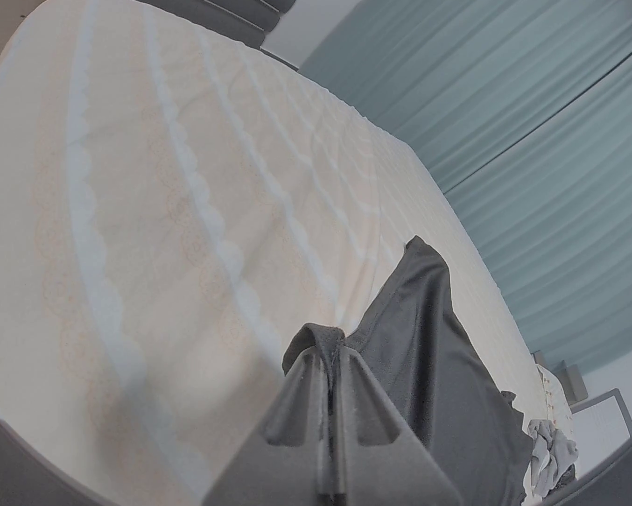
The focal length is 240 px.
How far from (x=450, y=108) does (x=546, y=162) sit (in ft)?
2.241

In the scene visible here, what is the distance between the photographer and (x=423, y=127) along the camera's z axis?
4.442 feet

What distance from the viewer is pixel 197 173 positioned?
16.4cm

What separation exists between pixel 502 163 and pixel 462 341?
1351 millimetres

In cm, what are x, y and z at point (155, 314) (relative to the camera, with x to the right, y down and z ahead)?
(-8.1, 3.2, 10.9)

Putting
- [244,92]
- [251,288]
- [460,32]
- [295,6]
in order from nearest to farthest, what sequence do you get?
[251,288]
[244,92]
[460,32]
[295,6]

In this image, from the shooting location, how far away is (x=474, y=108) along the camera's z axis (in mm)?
1133

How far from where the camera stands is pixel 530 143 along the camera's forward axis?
1000mm

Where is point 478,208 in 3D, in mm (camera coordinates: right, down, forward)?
(1000, -259, 1278)

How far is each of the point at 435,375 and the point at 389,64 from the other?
190.6cm

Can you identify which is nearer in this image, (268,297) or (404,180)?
(268,297)

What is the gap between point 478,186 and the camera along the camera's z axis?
4.092ft

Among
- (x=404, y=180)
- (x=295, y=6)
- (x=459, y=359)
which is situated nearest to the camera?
(x=459, y=359)

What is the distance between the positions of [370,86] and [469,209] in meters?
1.130

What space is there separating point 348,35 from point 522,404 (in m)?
2.432

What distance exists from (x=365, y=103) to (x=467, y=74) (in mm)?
742

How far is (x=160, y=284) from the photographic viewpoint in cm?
11.7

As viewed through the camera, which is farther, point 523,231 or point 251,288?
point 523,231

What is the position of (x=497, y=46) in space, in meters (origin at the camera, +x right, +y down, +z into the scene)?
(1.123, -1.261, 0.924)

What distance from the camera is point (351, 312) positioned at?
0.200 m

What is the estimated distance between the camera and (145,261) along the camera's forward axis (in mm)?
117

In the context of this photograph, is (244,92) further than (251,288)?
Yes

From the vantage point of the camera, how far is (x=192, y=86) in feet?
0.641
